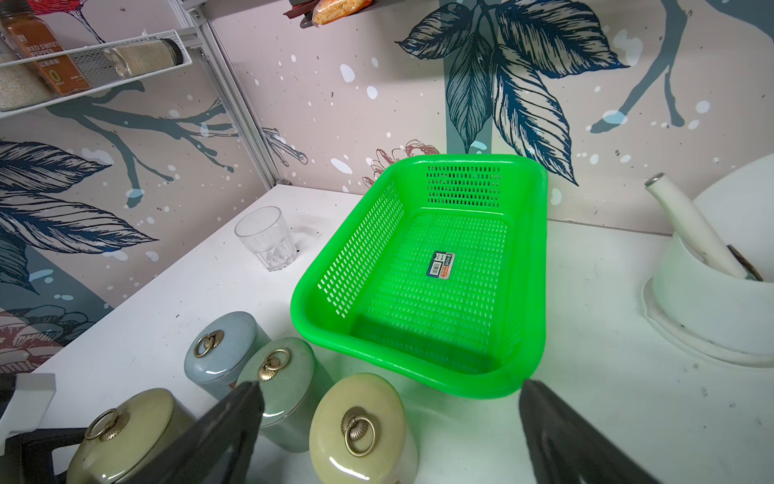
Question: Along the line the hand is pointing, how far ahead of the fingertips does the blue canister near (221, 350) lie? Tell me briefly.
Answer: 14.5 centimetres ahead.

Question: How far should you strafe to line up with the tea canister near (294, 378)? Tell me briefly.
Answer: Approximately 8.8 centimetres to the left.

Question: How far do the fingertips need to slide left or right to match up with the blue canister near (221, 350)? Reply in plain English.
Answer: Roughly 17.9 centimetres to the left for the blue canister near (221, 350).

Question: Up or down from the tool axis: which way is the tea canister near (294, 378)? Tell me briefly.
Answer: You'd move down.

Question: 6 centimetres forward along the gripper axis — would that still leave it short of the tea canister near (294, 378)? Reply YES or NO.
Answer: YES

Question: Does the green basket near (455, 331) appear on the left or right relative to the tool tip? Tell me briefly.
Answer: right

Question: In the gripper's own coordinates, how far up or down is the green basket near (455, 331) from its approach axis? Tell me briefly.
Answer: You'd move 16.6 centimetres down.

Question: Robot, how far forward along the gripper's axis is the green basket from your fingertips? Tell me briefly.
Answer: Approx. 20.0 centimetres.

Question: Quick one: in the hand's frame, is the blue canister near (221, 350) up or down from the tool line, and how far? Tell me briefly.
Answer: Go 13.9 centimetres down.

